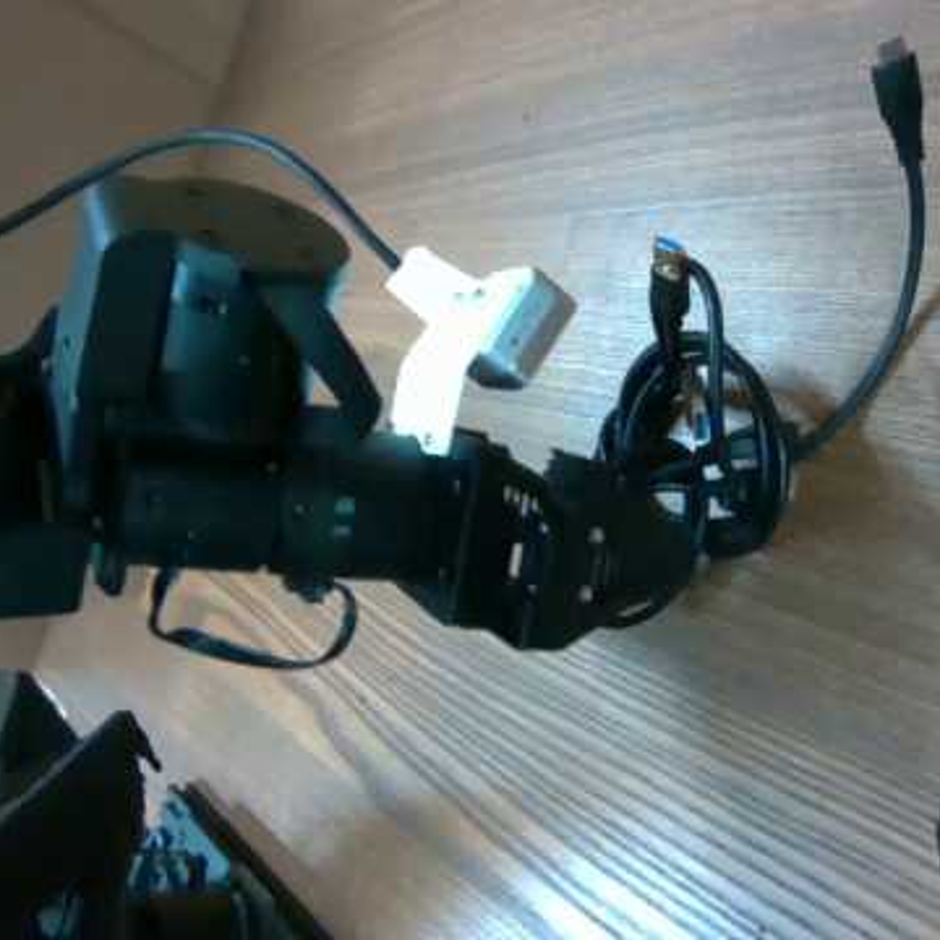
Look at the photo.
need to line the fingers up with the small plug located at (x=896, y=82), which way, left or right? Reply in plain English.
With the gripper as reference, the small plug located at (x=896, y=82) sits to the right.

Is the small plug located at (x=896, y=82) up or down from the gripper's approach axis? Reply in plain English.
To aim directly at the small plug located at (x=896, y=82), the end effector must shift, in its own frame, up.

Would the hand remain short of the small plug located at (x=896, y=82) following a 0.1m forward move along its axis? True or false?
true

